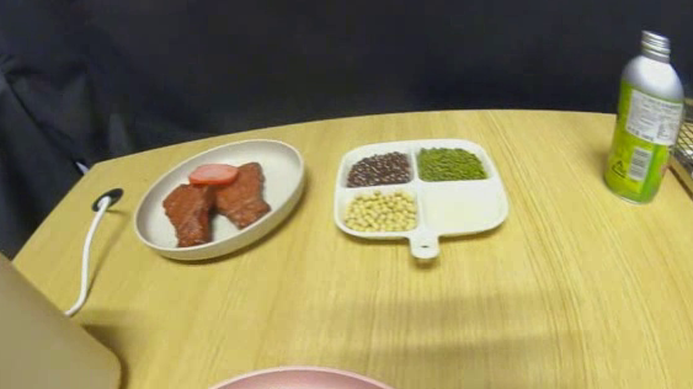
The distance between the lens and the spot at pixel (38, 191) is 75.3 cm.
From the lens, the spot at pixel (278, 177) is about 44.9 cm away.
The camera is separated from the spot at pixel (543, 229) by 32.2 cm.
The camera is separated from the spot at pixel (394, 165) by 42.2 cm.
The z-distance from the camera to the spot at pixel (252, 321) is 28.0 cm.
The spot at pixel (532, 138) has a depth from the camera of 47.4 cm.
